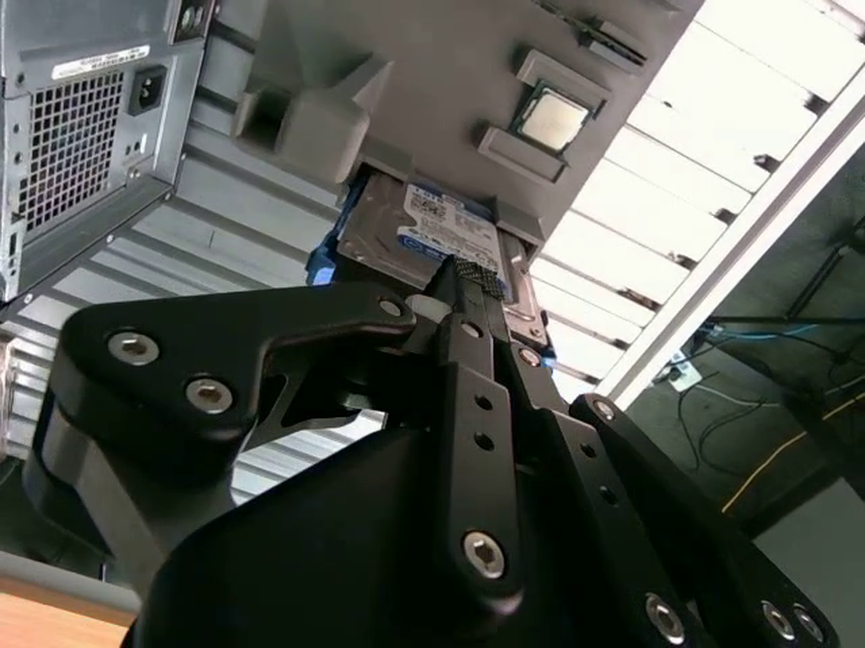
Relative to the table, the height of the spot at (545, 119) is 0.018m.
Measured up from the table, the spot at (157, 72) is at 0.036m.
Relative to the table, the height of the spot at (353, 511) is 0.311m.
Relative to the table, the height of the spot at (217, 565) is 0.324m.
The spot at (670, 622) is 0.320m above the table.
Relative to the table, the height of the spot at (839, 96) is 0.000m.
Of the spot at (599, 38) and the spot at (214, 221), the spot at (599, 38) is higher.
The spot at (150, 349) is 0.297m above the table.
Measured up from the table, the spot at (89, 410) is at 0.306m.
